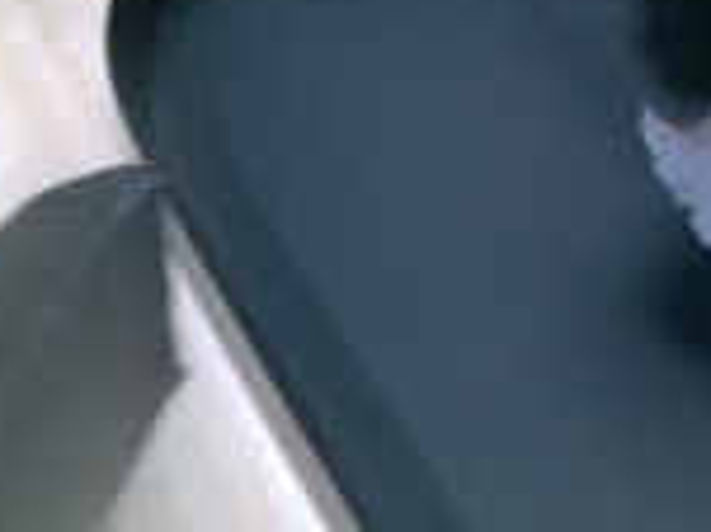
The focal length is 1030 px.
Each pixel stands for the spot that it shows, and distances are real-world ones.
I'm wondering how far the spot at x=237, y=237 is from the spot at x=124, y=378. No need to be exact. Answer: 18 centimetres
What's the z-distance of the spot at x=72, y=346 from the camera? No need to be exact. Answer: 8 centimetres
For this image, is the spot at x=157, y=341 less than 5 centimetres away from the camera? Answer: no
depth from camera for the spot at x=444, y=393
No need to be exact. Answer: 24 centimetres
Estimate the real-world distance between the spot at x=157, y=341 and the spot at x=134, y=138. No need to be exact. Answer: 17 centimetres
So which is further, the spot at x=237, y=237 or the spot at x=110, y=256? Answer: the spot at x=237, y=237
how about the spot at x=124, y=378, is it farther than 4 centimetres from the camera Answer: yes
